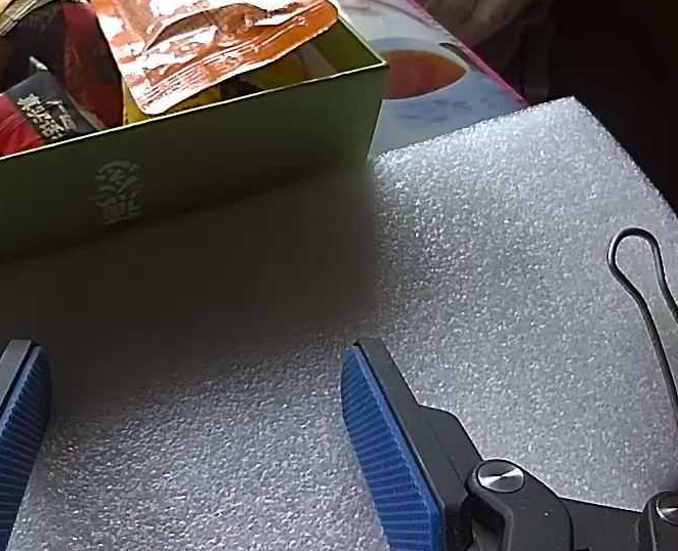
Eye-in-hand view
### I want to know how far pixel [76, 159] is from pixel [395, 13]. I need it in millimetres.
162 mm.

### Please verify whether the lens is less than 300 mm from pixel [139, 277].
Yes.

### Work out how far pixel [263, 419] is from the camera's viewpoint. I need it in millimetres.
124 mm.

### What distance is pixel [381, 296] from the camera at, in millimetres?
147 mm.

